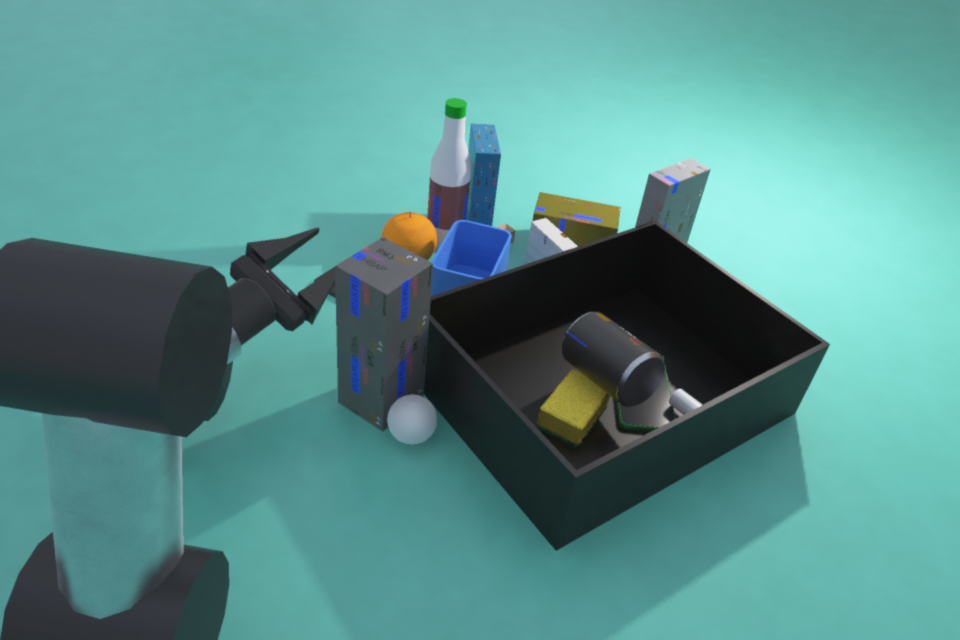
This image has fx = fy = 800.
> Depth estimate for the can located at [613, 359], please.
36.2 in
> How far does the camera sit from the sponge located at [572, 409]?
37.1 in
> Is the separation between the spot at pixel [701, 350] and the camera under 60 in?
Yes
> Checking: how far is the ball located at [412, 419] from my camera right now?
35.0 in
